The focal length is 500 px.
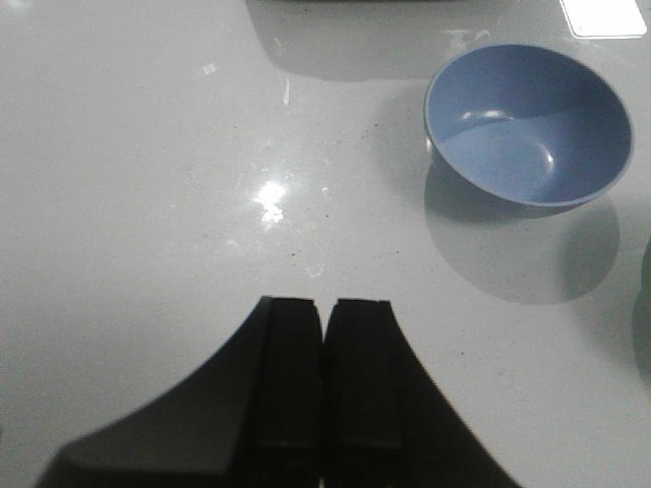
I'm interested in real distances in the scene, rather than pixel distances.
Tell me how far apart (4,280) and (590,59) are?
483mm

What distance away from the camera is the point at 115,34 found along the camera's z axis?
1.430ft

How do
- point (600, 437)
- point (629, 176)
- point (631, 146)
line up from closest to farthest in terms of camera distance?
point (600, 437), point (631, 146), point (629, 176)

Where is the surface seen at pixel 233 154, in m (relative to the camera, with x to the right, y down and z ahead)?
(-0.071, -0.051, 0.379)

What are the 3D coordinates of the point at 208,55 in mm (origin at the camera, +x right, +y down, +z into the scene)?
(-100, -141, 426)

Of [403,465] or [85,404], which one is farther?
[85,404]

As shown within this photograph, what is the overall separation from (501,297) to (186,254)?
0.698 feet

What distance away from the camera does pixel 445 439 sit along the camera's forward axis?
72 mm

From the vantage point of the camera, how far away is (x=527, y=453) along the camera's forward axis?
0.288 m

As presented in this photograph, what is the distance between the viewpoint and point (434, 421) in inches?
2.99

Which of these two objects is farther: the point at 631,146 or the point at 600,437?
the point at 631,146

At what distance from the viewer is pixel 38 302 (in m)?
0.323

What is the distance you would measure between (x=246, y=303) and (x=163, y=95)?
19.2 cm

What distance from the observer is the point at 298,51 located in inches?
16.90

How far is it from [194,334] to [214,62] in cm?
23.2

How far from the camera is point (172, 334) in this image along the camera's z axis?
1.031 ft

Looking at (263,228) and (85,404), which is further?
(263,228)

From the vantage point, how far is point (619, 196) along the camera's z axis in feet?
1.208

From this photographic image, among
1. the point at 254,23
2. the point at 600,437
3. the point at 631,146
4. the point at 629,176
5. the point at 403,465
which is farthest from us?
the point at 254,23

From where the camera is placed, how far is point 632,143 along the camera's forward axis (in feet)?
1.046

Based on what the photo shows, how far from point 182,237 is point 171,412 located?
28.5cm

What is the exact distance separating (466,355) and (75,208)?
28.3 centimetres

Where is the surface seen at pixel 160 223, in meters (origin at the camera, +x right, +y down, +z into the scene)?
(-0.116, 0.001, 0.350)
